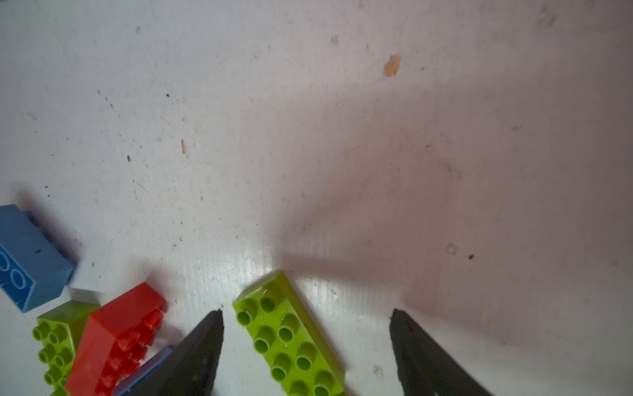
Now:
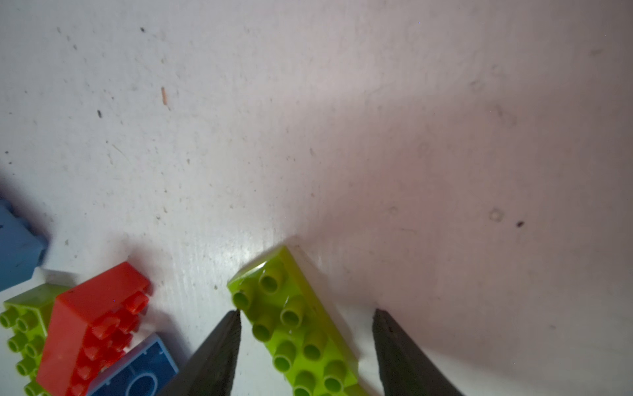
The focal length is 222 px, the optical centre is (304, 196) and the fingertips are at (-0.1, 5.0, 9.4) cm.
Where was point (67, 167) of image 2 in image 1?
[97, 201]
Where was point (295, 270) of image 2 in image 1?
[290, 292]
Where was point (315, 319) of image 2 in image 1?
[306, 335]
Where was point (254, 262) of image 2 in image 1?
[255, 285]
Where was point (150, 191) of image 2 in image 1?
[168, 222]
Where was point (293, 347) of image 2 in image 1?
[288, 360]
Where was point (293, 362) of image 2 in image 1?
[288, 372]
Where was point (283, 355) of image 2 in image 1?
[279, 366]
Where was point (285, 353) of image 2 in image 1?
[281, 364]
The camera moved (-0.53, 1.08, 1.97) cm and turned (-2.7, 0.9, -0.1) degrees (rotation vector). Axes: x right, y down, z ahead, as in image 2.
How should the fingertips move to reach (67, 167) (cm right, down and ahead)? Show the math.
In image 1: (97, 201)
Lens distortion: small
Corrected for the turn = (97, 201) rotated by (2.7, -0.9, 0.1) degrees = (90, 190)
Disparity in x = 90 - 67 = 23 px
Pixels from centre = 90 - 304 = -214 px
Depth = (focal length * move right - pixels from centre * move ahead) / disparity = (222 * (-0.53) - (-214) * 1.97) / 23 = (-117.66 - (-421.58)) / 23 = 303.92 / 23 = 13.2 cm
Right of the camera = (x - centre x) * depth / focal length = (67 - 304) * 13.2 / 222 = -14.1 cm
Down from the camera = (y - centre y) * depth / focal length = (167 - 196) * 13.2 / 222 = -1.7 cm
From the fingertips = (right, down, depth) - fingertips = (-14.1, -1.7, 13.2) - (-0.1, 5.0, 9.4) = (-14.0, -6.7, 3.8) cm
Between the fingers? no
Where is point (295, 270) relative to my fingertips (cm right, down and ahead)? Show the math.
In image 1: (290, 292)
Lens distortion: small, but non-square pixels can throw off triangulation
Depth ≈ 9.7 cm
Right of the camera ≈ -0.4 cm
Down from the camera ≈ 3.0 cm
From the fingertips = (right, down, depth) - fingertips = (-0.4, 3.0, 9.7) - (-0.1, 5.0, 9.4) = (-0.3, -2.0, 0.3) cm
Between the fingers? maybe
